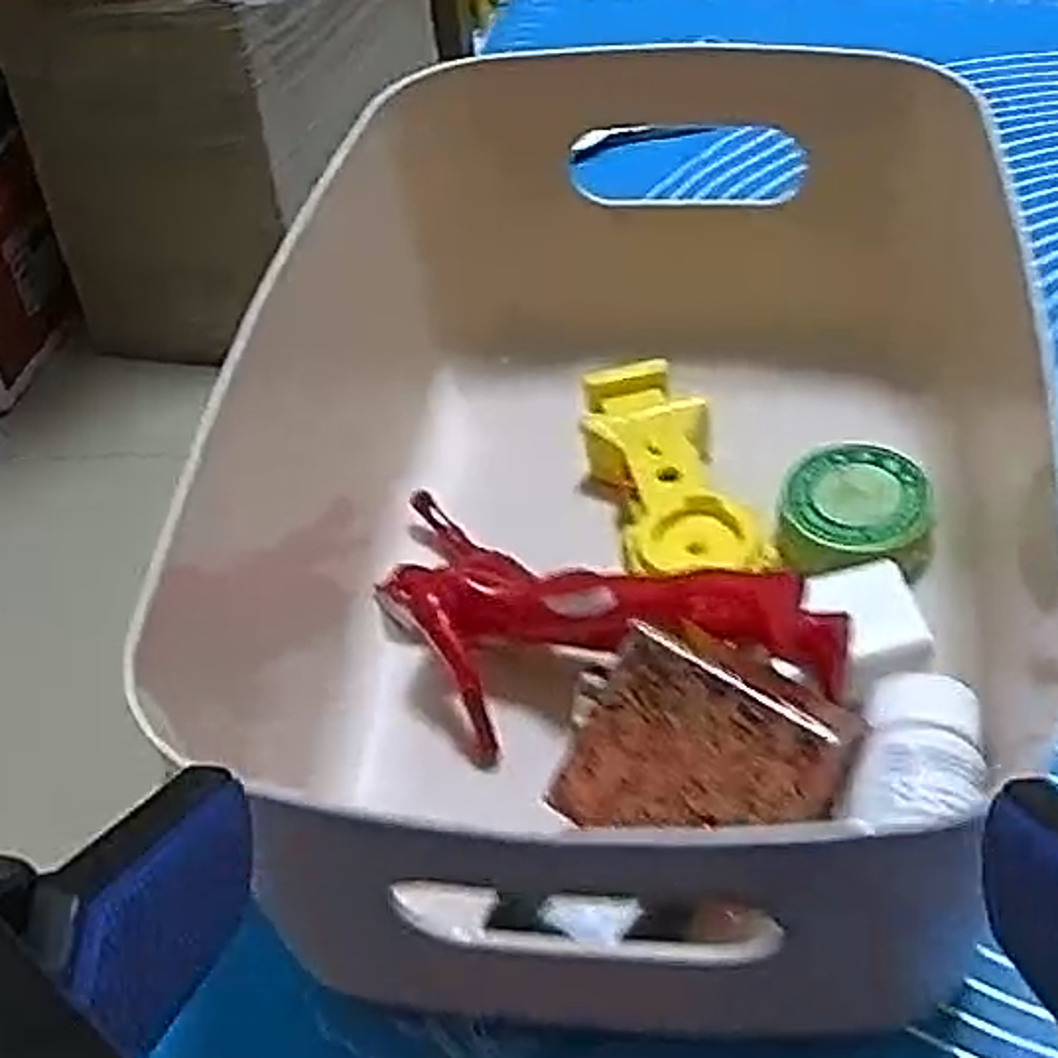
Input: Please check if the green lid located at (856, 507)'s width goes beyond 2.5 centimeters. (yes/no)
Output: Yes
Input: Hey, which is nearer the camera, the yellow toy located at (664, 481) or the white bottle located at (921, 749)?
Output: The white bottle
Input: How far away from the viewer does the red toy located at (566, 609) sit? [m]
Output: 0.395 meters
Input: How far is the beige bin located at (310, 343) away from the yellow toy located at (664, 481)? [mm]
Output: 123 millimeters
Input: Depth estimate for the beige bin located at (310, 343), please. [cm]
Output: 40.6 centimeters
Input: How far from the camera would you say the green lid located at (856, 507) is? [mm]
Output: 442 millimeters
